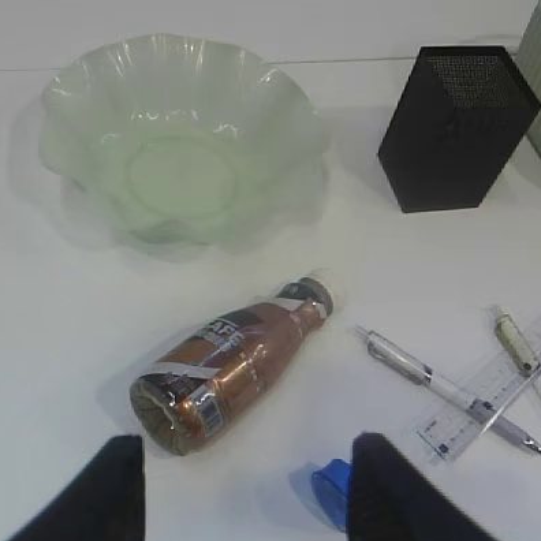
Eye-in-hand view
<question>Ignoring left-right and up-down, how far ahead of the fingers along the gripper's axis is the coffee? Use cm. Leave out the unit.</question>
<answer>25.6</answer>
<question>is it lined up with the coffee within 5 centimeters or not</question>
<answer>Nope</answer>
